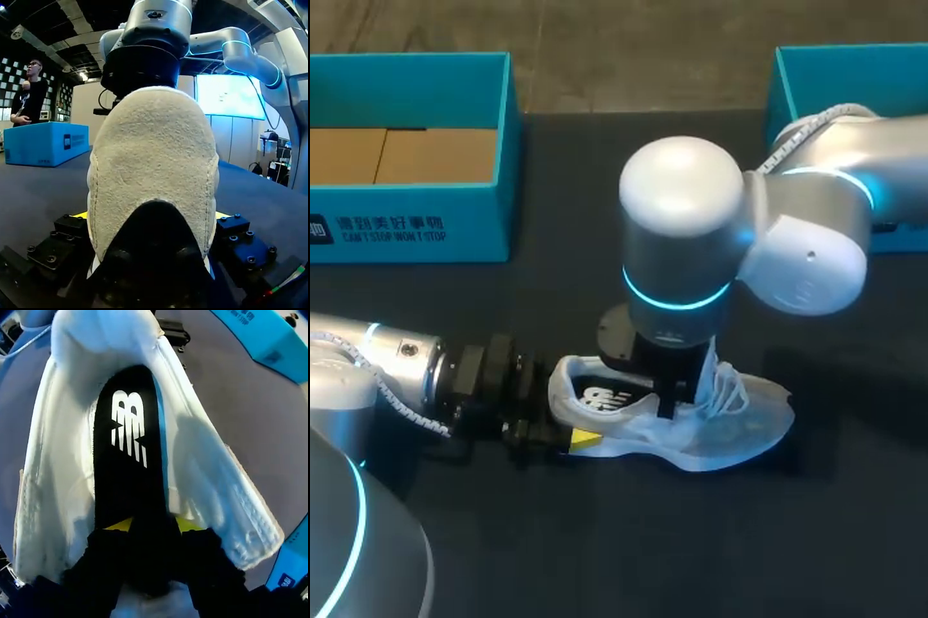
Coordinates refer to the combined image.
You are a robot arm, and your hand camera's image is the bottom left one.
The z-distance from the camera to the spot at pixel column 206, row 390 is 14.2cm.
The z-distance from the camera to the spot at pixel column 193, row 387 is 14.1cm.
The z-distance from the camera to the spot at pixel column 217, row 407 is 14.3cm.
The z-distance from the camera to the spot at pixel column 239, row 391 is 14.8cm.
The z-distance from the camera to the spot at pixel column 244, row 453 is 14.6cm.
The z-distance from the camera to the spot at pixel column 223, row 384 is 14.5cm.
